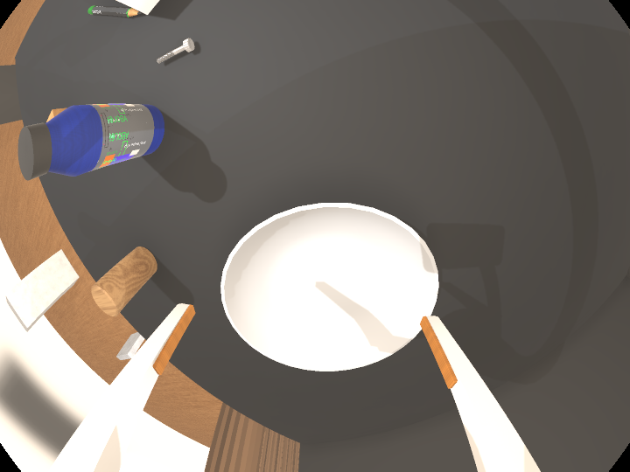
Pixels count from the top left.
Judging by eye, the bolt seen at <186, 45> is 12 cm from the camera.
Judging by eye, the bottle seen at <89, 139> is 8 cm from the camera.
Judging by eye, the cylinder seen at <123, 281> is 16 cm from the camera.
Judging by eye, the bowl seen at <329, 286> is 21 cm from the camera.
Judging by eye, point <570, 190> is 16 cm from the camera.
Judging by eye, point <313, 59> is 14 cm from the camera.
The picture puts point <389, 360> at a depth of 27 cm.
